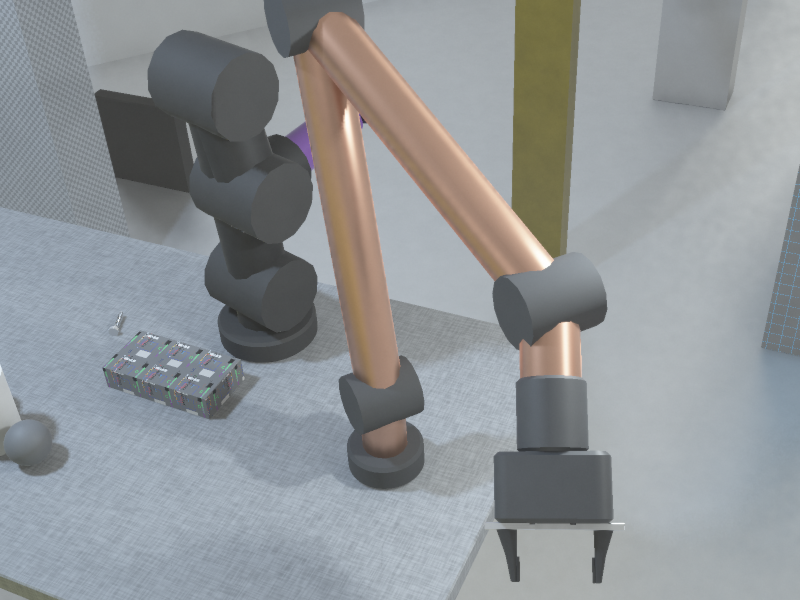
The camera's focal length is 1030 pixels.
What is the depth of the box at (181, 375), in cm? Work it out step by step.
Real size ~ 17.1 cm
Opposite edges: (114, 356), (233, 391)
Size in the image = sqrt((233 - 114)**2 + (391 - 356)**2) = 124 px
Depth = focal length * real size / size in the image = 1030 * 17.1 / 124 = 142.0 cm
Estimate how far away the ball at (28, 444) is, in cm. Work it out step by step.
Real size ~ 5.6 cm
Opposite edges: (28, 419), (28, 465)
Size in the image = 465 - 419 = 46 px
Depth = focal length * real size / size in the image = 1030 * 5.6 / 46 = 125.4 cm
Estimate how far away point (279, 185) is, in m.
1.25
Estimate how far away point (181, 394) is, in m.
1.33
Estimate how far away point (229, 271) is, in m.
1.37
